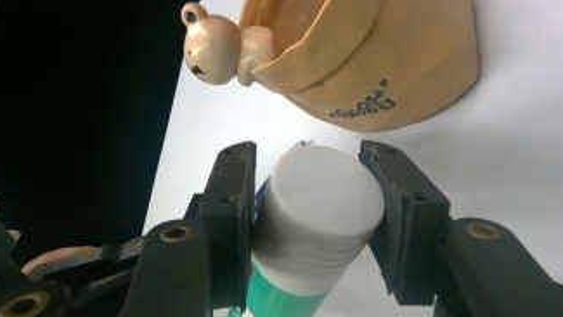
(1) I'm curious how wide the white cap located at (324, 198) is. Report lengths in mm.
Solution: About 23 millimetres across.
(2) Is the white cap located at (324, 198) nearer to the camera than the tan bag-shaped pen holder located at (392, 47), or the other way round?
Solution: The white cap is closer.
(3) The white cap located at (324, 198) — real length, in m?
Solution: Maybe 0.034 metres.
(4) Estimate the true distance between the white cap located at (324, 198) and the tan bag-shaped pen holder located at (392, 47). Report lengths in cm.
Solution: My estimate is 7.1 centimetres.
